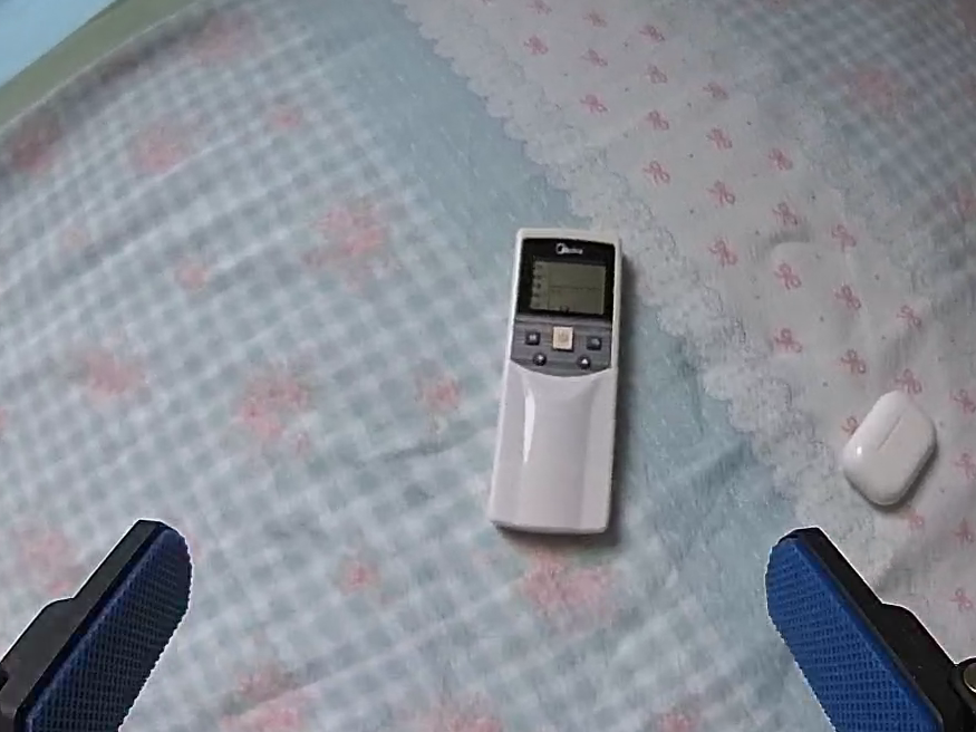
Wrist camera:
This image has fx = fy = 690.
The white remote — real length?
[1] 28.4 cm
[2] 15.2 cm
[2]
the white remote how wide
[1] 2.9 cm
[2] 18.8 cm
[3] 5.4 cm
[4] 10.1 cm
[3]
